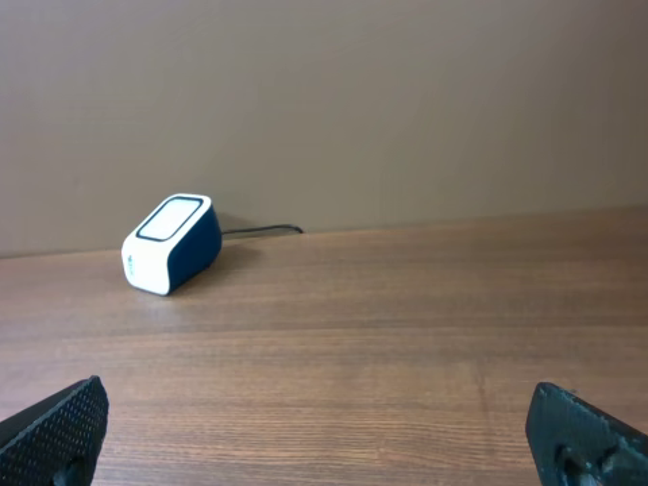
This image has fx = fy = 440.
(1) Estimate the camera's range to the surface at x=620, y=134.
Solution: Roughly 0.532 m.
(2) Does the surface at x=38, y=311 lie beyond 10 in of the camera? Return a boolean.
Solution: true
